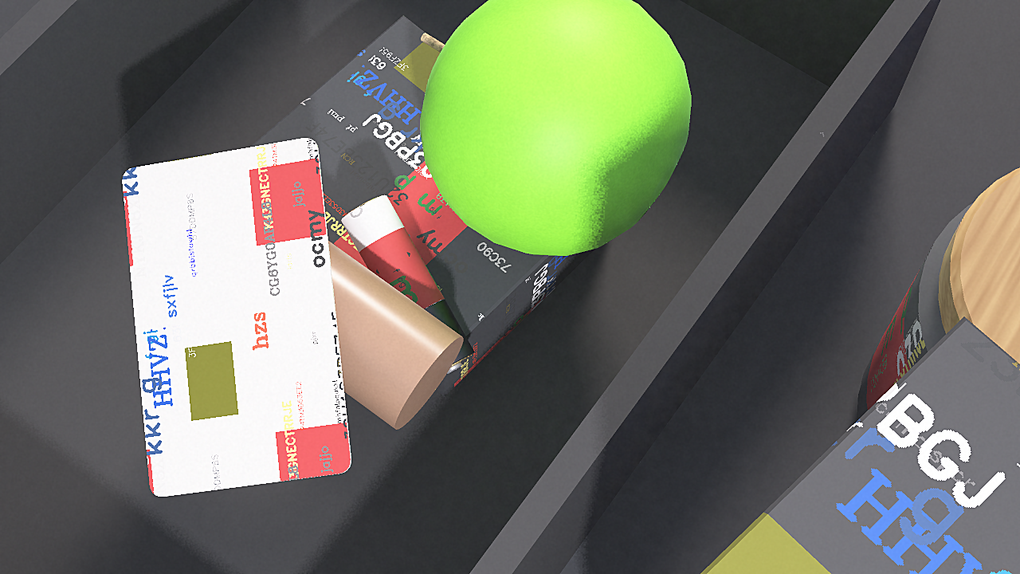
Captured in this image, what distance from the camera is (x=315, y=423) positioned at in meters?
0.420

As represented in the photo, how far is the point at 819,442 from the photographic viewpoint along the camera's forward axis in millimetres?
493

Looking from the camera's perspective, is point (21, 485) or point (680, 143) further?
point (21, 485)

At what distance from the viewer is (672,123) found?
437 millimetres

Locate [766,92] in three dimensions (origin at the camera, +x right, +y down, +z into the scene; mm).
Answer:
(83, -63, 543)

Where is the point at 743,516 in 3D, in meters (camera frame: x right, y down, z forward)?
(0.067, 0.066, 0.482)

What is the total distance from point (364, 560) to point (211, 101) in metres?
0.160

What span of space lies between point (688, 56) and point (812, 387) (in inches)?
4.72

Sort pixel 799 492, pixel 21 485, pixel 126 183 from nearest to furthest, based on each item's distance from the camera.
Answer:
pixel 799 492 → pixel 126 183 → pixel 21 485

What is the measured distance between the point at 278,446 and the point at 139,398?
0.278ft

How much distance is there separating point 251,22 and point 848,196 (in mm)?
201

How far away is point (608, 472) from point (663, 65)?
10.7 centimetres

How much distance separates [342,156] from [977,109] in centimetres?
20.9

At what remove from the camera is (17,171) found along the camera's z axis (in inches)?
19.17

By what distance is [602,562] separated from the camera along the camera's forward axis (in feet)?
1.558

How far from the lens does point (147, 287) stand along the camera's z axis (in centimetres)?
43.4

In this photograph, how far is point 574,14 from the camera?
42.8 cm

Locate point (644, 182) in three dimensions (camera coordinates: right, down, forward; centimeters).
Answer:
(3.5, -2.7, 43.7)

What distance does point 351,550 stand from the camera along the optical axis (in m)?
0.471

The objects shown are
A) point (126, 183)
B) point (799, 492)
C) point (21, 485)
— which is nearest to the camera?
point (799, 492)

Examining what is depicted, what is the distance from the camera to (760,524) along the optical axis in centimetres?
27.5
